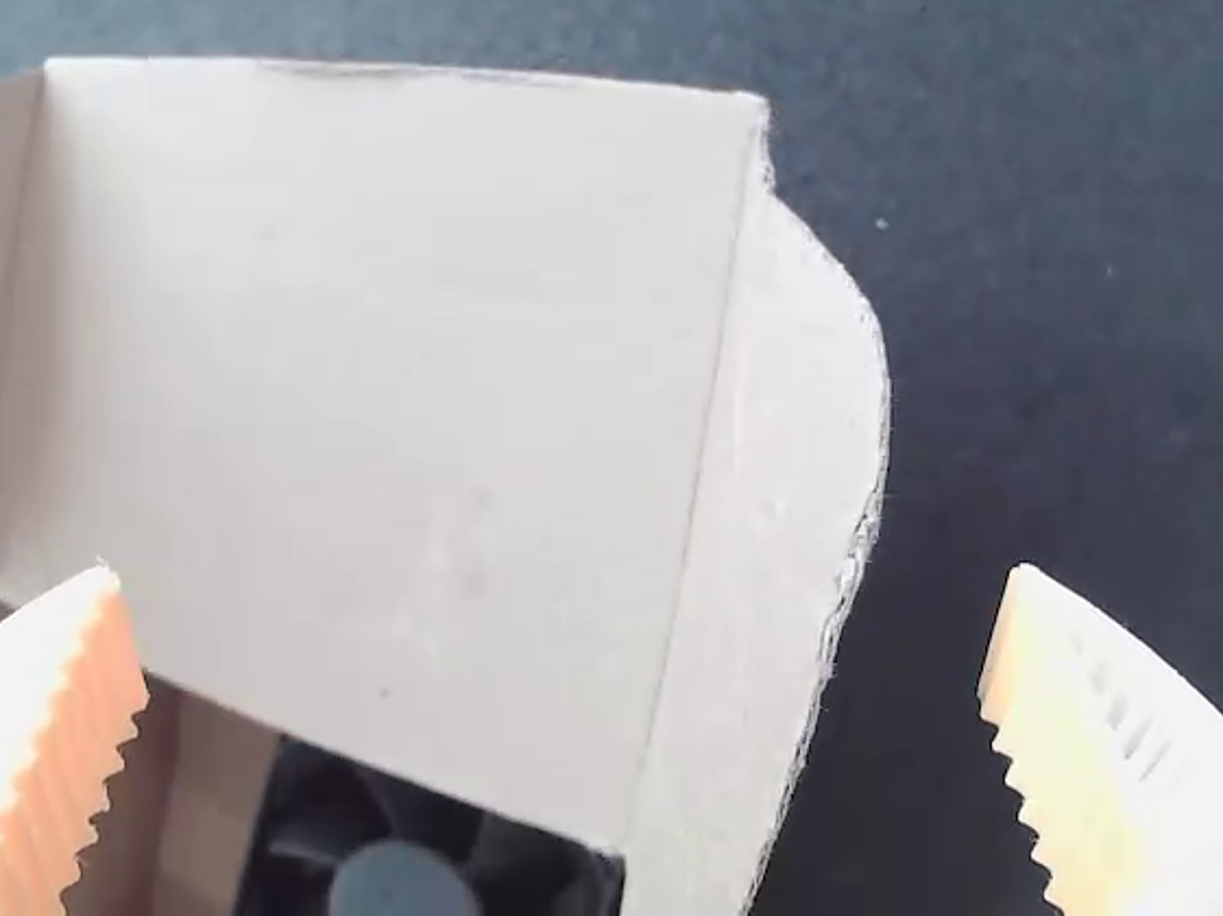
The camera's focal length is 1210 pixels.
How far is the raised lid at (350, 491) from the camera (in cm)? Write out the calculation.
Real size ≈ 12.3 cm
Opposite edges: (337, 752), (372, 65)
Size in pixels = √((372 - 337)² + (752 - 65)²) = 688 px
Distance from the camera = focal length · real size / size in pixels = 1210 · 12.3 / 688 = 21.6 cm
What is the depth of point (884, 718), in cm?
26.6
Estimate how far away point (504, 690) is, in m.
0.196
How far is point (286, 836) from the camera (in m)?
0.278
